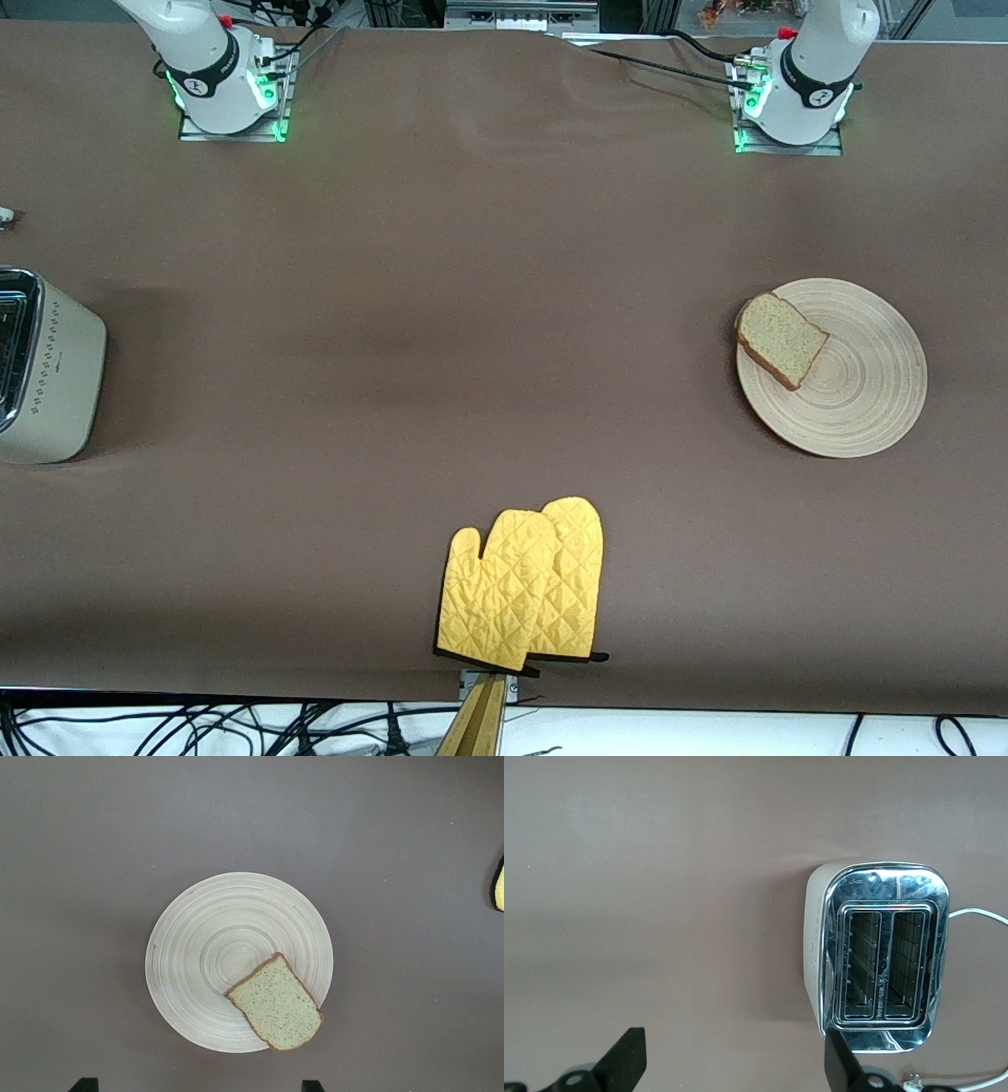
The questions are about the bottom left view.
- Give the up/down error between the gripper's forward axis and the plate near (203, 953), measured in the wrist camera view. No need to be exact.
- 0.03 m up
- How far ahead of the fingertips is the plate near (203, 953), measured along the gripper's pointing direction? No need to be exact.
- around 0.41 m
